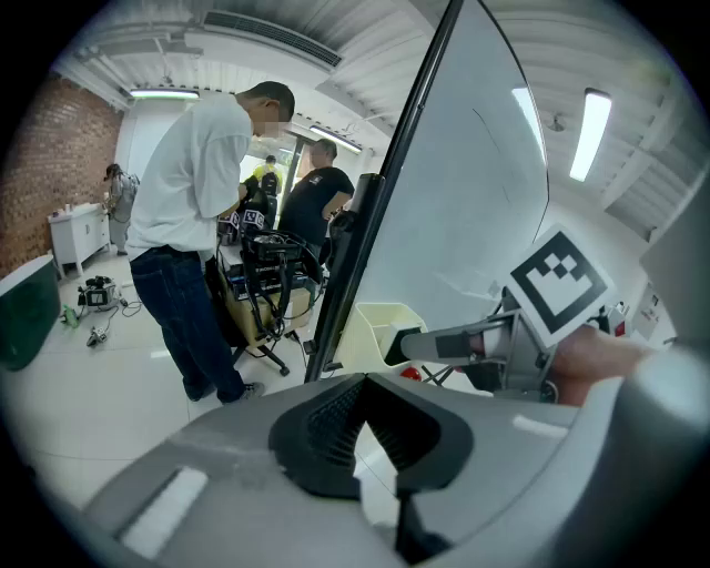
Q1. Does point (x=496, y=383) fall at a range of less than 300 mm from the camera? Reply YES or NO.
A1. YES.

Q2. How far is point (x=368, y=294) from where the picture was taken, in millimetres? Tell me briefly.
A2. Estimated at 266 mm.

Q3. Please verify whether the lens is less than 610 mm from point (x=336, y=324). Reply YES or NO.
A3. YES.

Q4. What's the length of the vector from point (x=345, y=251) to point (x=467, y=346), in millimetres? Tell me briefly.
A4. roughly 163 mm

